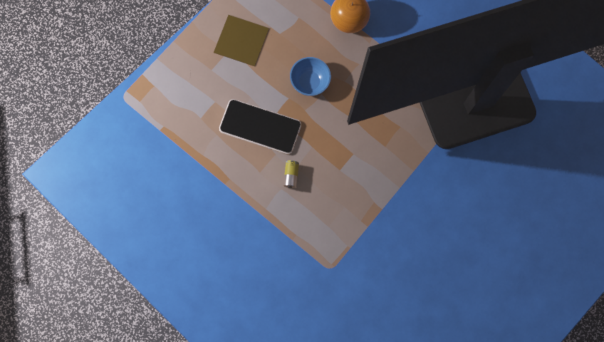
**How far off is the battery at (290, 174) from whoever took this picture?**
160 cm

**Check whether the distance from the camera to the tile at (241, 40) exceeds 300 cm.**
no

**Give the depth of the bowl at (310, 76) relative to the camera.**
167 cm

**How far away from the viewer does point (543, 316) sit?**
157 cm

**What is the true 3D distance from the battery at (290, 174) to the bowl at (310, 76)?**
22 cm

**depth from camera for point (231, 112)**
165 cm

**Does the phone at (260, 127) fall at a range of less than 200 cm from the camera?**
yes

